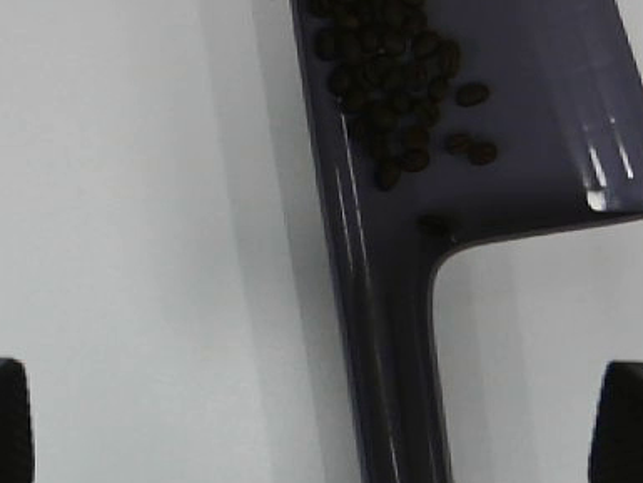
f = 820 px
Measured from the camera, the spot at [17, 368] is 0.116 m away.
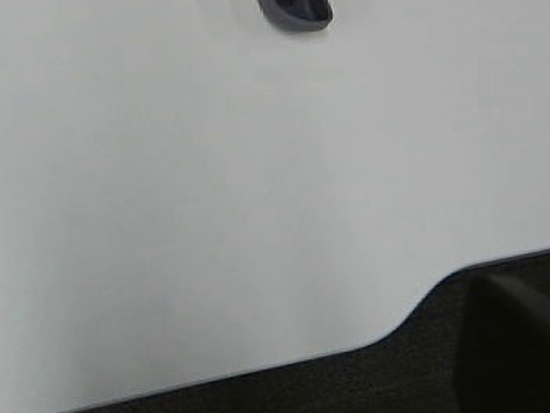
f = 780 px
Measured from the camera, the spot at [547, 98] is 0.375 m away.
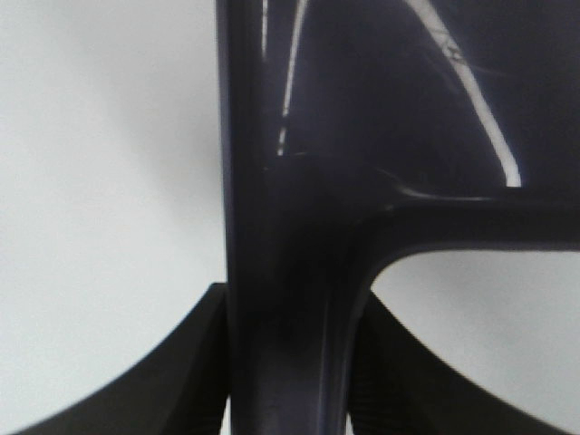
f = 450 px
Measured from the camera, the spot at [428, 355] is 0.084 m away.
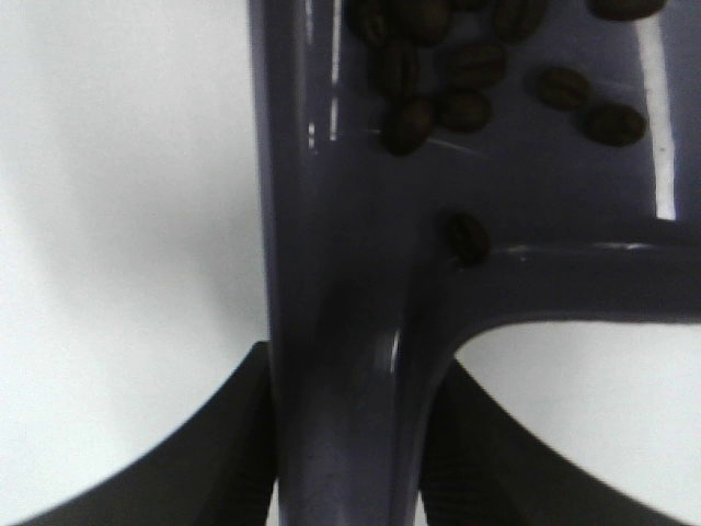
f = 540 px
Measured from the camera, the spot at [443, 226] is 0.126 m away.
